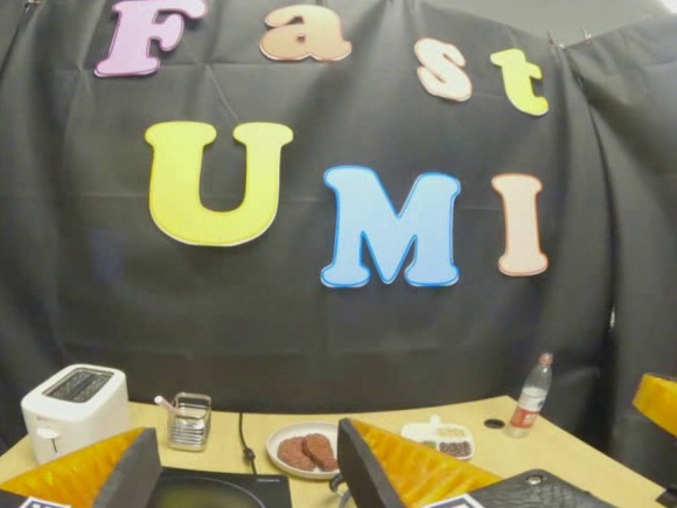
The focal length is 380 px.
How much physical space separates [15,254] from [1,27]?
0.90 m

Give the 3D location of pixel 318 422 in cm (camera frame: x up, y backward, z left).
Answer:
(-44.0, -78.6, 2.8)

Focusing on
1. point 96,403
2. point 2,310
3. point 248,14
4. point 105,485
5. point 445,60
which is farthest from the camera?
point 445,60

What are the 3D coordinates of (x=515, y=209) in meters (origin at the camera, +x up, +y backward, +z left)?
(0.146, -1.054, -0.554)

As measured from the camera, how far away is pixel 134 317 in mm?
807

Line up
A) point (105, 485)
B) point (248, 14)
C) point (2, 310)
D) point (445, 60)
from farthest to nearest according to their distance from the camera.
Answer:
point (445, 60) → point (248, 14) → point (2, 310) → point (105, 485)

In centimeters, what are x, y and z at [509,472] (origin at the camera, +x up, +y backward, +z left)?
(-51.4, -60.6, -40.4)

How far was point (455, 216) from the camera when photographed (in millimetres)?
1006

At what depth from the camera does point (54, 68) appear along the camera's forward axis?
0.72m

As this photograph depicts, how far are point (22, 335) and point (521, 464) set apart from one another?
4.248ft

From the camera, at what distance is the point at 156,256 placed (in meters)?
0.82

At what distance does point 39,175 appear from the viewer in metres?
0.72

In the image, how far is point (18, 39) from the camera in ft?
2.19

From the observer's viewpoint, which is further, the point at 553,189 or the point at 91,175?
the point at 553,189

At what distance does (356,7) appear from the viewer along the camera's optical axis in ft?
3.04

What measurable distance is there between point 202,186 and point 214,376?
549 mm

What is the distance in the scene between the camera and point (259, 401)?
0.90 metres

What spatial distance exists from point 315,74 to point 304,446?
3.366 ft

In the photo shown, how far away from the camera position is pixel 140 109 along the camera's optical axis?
795 mm

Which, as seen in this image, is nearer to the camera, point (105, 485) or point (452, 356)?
point (105, 485)

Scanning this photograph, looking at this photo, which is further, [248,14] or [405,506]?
[248,14]

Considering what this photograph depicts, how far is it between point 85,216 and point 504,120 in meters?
1.26

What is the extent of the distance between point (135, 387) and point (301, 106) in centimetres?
94.3
